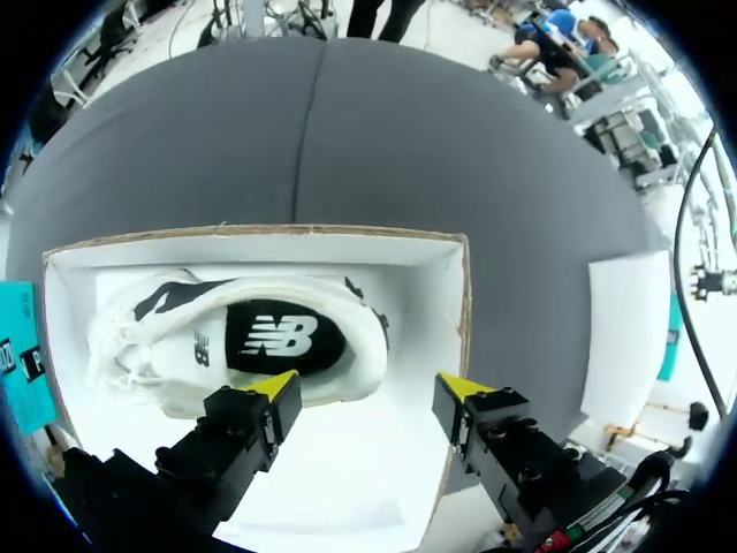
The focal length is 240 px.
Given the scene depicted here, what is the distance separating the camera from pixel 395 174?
22.9 cm

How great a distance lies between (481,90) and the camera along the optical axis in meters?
0.268

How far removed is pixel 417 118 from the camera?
0.238 meters

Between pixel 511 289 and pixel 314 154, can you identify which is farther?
pixel 511 289

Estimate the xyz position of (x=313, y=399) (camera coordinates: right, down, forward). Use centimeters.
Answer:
(-3.3, 6.7, 12.6)

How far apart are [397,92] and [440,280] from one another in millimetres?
254

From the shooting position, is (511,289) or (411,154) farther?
(511,289)

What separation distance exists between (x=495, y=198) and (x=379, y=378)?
0.845ft

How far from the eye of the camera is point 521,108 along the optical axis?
28.7 cm

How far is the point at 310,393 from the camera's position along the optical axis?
129 mm

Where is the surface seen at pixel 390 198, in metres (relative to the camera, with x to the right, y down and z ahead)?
(0.020, -0.083, 0.227)

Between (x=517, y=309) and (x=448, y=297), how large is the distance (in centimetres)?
18.6

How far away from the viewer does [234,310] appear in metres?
0.154

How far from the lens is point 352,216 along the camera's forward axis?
219 millimetres

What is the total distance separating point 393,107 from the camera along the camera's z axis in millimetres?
232

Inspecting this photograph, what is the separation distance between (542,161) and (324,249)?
38.9 cm

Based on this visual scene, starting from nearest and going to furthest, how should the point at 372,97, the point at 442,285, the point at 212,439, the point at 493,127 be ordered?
the point at 212,439
the point at 442,285
the point at 372,97
the point at 493,127

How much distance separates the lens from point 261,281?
123mm

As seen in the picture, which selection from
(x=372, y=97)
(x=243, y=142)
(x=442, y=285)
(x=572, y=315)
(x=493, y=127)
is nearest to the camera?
(x=442, y=285)

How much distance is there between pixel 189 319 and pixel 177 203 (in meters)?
0.157

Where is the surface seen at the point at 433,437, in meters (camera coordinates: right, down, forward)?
(0.044, 0.106, 0.139)

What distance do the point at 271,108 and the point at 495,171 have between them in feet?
0.924

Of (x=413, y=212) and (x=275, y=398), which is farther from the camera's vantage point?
(x=413, y=212)
